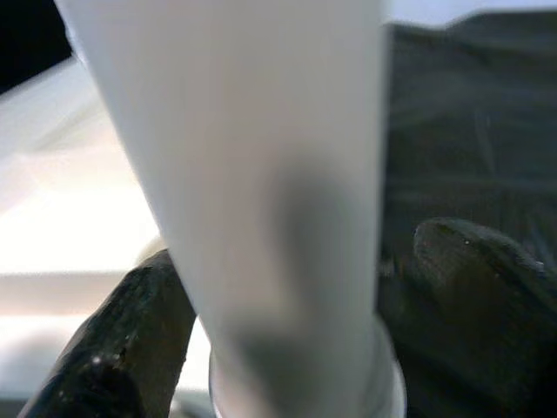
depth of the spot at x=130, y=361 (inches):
2.4
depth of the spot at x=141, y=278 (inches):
2.9
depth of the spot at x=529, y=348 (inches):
2.5
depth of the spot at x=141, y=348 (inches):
2.5
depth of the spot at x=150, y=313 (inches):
2.6
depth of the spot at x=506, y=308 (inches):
2.7
